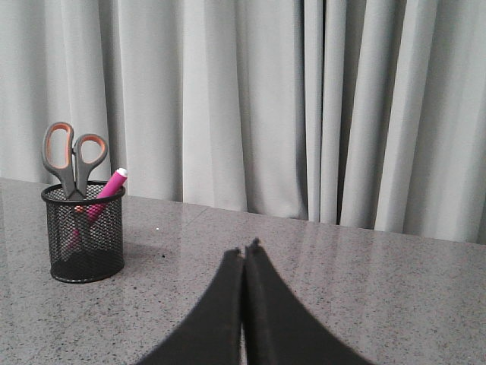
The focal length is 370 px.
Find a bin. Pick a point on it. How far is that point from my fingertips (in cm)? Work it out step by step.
Where the fingertips would meet: at (248, 275), depth ≈ 11.7 cm
Bin: at (83, 232), depth ≈ 42.0 cm
Ahead = object depth - fingertip depth = 42.0 - 11.7 = 30.3 cm
Right of the fingertips ≈ -18.3 cm
Down from the fingertips ≈ 3.3 cm
Total distance = sqrt(ahead^2 + right^2 + down^2) = sqrt(30.3^2 + (-18.3)^2 + 3.3^2) = 35.6 cm
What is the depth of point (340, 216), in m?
0.69
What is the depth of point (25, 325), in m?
0.34
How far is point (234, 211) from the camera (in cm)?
69.7
